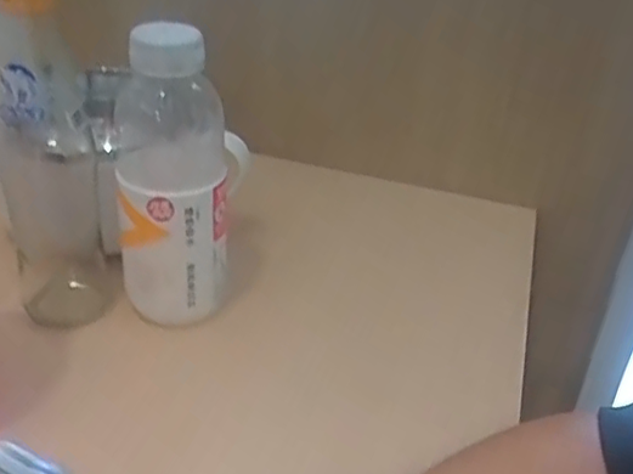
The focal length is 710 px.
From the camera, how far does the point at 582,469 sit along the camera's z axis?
299 mm

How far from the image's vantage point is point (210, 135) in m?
0.427

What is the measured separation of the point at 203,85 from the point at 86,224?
0.427 ft

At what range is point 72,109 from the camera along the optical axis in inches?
15.46

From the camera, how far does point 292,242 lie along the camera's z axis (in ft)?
1.864

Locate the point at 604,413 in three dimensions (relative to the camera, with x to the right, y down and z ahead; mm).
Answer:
(135, 83, 331)

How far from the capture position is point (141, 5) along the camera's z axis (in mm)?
668

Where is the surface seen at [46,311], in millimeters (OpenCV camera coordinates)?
(-176, 49, 472)

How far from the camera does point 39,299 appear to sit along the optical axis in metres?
0.471

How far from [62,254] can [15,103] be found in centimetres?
12.6

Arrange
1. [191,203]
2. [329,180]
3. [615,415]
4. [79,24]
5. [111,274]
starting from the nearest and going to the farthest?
[615,415] → [191,203] → [111,274] → [329,180] → [79,24]

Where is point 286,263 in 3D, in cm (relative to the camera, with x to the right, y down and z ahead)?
(-2.4, 2.1, 56.3)

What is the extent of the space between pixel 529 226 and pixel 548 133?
92 millimetres

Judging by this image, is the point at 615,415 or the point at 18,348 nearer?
the point at 615,415

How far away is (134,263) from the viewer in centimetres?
44.9

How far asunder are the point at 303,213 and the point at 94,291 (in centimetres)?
17.8

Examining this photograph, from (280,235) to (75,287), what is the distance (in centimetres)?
16.0

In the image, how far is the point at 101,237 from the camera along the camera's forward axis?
0.460 metres

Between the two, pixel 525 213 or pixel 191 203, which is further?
pixel 525 213

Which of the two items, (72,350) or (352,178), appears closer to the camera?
(72,350)

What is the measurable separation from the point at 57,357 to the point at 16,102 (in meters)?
0.158

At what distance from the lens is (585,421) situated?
32.5cm

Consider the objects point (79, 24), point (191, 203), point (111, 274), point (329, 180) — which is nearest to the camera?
point (191, 203)
